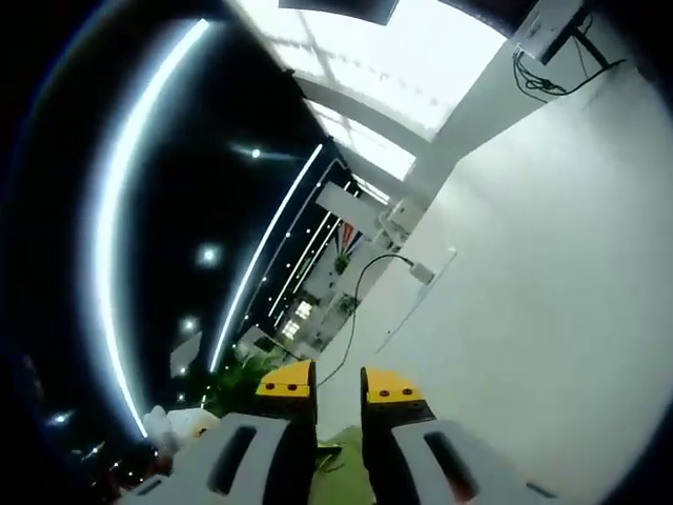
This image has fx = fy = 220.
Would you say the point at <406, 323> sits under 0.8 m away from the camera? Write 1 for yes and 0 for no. 1
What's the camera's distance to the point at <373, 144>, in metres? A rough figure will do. It's about 2.90 m away.
